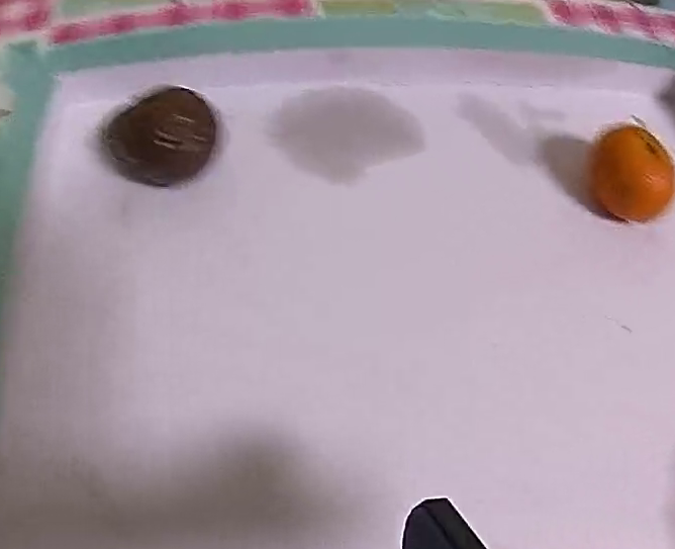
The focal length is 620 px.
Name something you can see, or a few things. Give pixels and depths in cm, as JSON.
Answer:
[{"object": "orange", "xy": [632, 172], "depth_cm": 19.4}, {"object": "dark fruit", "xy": [162, 136], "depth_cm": 18.3}]

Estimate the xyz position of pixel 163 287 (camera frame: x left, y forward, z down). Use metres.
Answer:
(0.053, 0.183, 0.004)

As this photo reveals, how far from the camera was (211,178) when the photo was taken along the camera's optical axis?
20.6cm

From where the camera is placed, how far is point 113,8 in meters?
0.25

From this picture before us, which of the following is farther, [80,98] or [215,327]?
[80,98]

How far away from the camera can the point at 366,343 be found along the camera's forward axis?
179 mm

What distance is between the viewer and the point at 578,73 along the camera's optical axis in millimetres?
242

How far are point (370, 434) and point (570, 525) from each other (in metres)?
0.07

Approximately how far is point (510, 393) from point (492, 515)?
0.04 meters

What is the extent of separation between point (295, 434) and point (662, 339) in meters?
0.13

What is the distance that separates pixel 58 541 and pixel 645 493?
0.17m

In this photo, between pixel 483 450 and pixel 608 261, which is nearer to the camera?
pixel 483 450

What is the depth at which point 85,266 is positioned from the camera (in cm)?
18.5

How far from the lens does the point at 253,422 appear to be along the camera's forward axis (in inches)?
6.45

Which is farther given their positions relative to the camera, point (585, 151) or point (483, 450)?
point (585, 151)

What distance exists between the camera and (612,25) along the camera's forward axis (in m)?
0.27

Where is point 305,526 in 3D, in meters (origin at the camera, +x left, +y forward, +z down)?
(0.006, 0.151, 0.064)

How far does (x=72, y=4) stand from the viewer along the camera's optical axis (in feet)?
0.84
